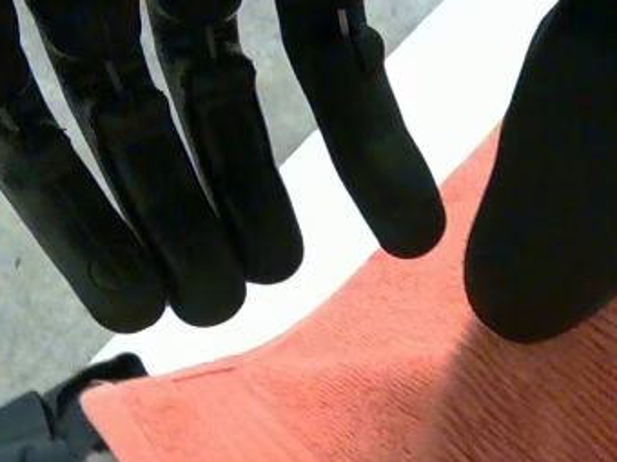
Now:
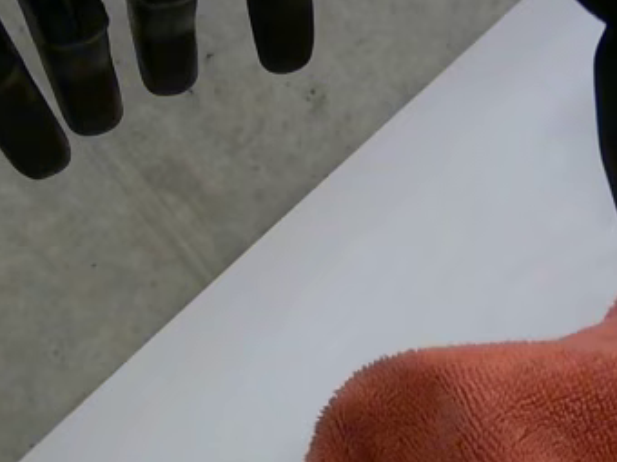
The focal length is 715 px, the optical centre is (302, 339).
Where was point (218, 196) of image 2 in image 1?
[268, 86]
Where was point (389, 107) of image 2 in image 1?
out of view
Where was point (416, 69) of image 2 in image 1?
out of view
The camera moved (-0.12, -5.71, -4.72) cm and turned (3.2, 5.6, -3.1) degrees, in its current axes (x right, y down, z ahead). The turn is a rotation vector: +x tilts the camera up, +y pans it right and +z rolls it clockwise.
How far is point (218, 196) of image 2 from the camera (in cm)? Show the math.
Match in image 1: (268, 86)
Lens distortion: small
Corrected for the turn = (268, 86) rotated by (-3.2, -5.6, 3.1) degrees = (211, 125)
Shift in y = 125 - 196 = -71 px
Pixels from centre = 125 - 339 = -214 px
Depth = (focal length * move down - pixels from centre * move ahead) / shift = (715 * (-5.71) - (-214) * (-4.72)) / (-71) = (-4082.65 - 1010.08) / (-71) = -5092.73 / (-71) = 71.7 cm
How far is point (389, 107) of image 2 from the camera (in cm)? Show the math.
Match in image 1: out of view, so can't triangulate
Depth ~ 80.1 cm
